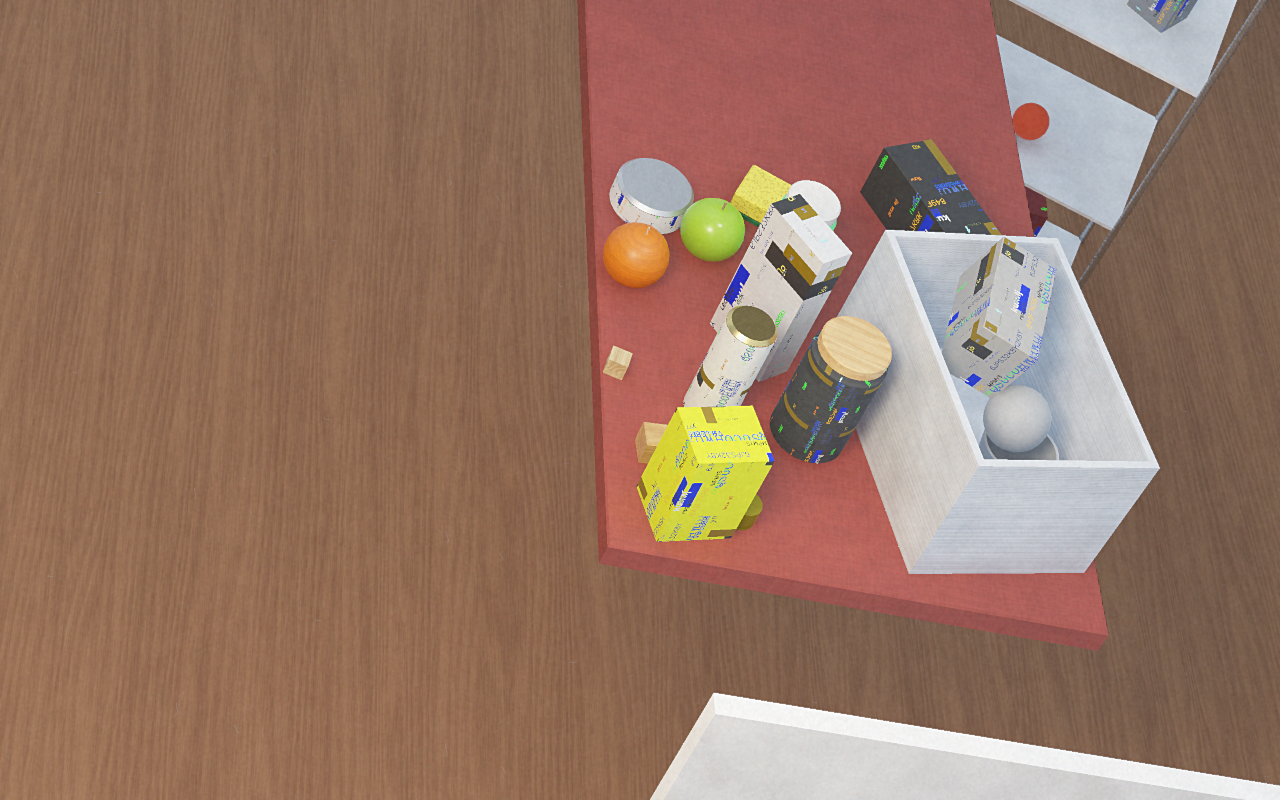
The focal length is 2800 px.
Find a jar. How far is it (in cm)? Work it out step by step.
Location: (831, 389)
Edge pixels: (794, 456), (868, 323)
Size in pixels = sqrt((868 - 794)^2 + (456 - 323)^2) = 152 px
Actual size: about 15.5 cm
Distance = focal length * actual size / size in pixels = 2800 * 15.5 / 152 = 285.5 cm
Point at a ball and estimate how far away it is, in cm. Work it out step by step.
Location: (1017, 418)
Edge pixels: (983, 418), (1050, 418)
Size in pixels = 1050 - 983 = 67 px
Actual size: about 6.5 cm
Distance = focal length * actual size / size in pixels = 2800 * 6.5 / 67 = 271.6 cm
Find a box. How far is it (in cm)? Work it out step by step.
Location: (786, 276)
Edge pixels: (739, 265), (820, 310)
Size in pixels = sqrt((820 - 739)^2 + (310 - 265)^2) = 93 px
Actual size: about 9.5 cm
Distance = focal length * actual size / size in pixels = 2800 * 9.5 / 93 = 286.0 cm
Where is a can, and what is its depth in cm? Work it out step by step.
Location: (733, 359)
Edge pixels: (710, 406), (760, 309)
Size in pixels = sqrt((760 - 710)^2 + (406 - 309)^2) = 109 px
Actual size: about 11.1 cm
Distance = focal length * actual size / size in pixels = 2800 * 11.1 / 109 = 285.1 cm
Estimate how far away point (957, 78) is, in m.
3.280
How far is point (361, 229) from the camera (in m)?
4.084
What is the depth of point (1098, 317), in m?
4.495
